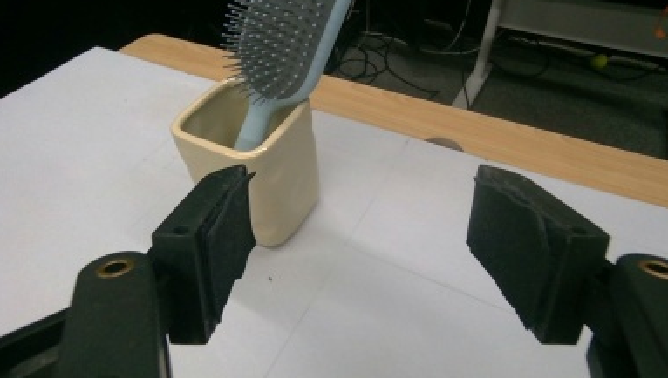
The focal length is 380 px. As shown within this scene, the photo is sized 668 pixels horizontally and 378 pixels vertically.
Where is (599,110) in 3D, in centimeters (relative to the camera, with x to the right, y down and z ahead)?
(104.0, -30.8, 147.9)

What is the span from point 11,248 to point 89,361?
380 millimetres

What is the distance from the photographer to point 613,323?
0.211 ft

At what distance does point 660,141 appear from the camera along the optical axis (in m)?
1.351

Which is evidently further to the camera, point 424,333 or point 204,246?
point 424,333

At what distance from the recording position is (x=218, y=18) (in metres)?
1.596

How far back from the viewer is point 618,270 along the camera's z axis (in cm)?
6.5

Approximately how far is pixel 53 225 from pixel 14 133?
184mm

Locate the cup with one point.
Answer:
(260, 169)

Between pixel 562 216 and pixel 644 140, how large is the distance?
1.682m

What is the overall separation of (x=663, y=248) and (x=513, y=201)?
1.010 ft

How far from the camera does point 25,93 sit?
0.502m

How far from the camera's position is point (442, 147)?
1.274 ft

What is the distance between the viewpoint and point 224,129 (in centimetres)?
30.9

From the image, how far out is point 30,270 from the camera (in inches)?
12.28

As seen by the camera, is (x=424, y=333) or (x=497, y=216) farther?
(x=424, y=333)

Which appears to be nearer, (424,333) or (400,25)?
(424,333)

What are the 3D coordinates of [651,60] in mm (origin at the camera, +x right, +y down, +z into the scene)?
(1341, -546, 1592)
